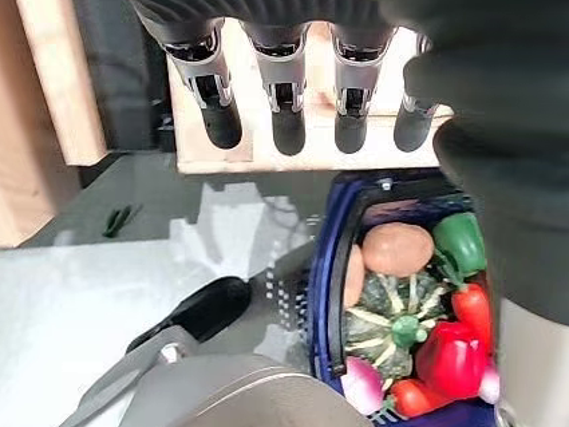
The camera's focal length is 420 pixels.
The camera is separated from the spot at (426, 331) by 0.508 m.
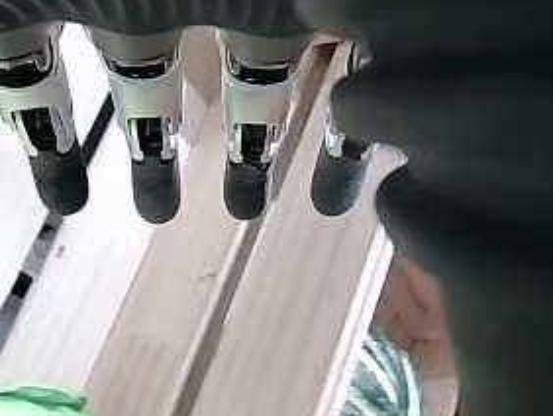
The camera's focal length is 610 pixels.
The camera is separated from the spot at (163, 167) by 0.160 m.
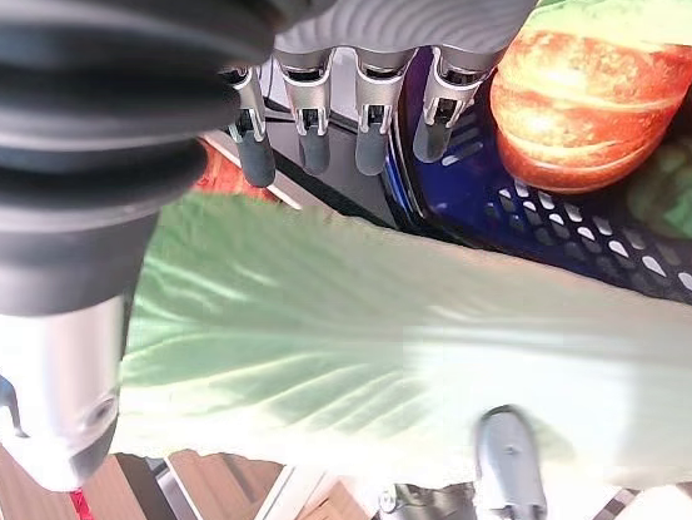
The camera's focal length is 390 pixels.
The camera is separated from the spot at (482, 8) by 0.083 m.
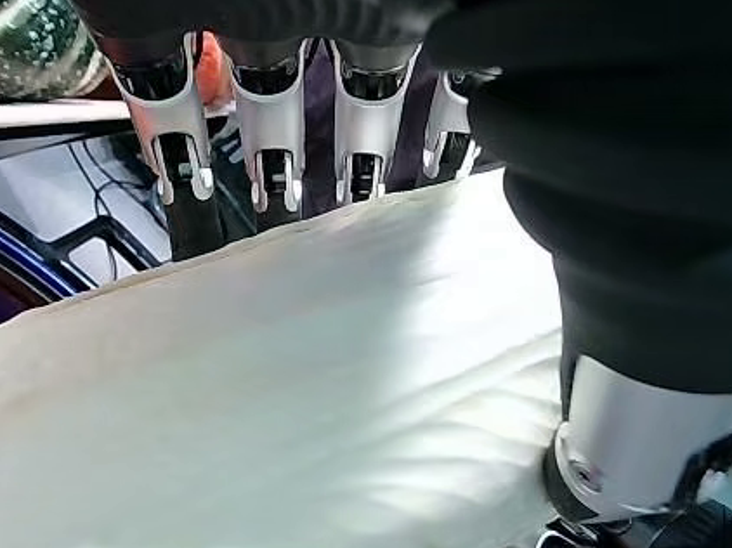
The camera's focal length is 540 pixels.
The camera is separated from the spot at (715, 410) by 0.077 m.
